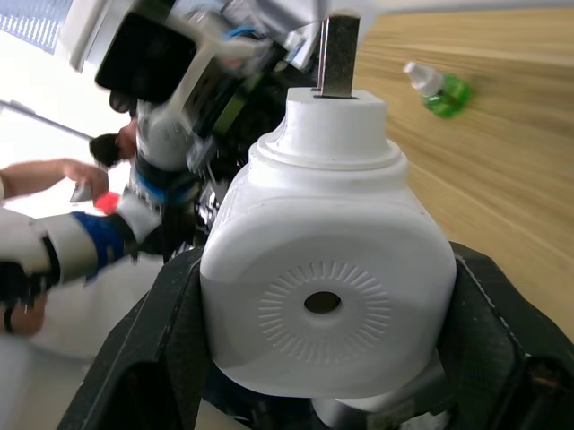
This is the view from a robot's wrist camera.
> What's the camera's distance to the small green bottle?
Around 38.7 centimetres
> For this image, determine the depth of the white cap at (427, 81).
Around 38.1 centimetres
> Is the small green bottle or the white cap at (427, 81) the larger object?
The small green bottle
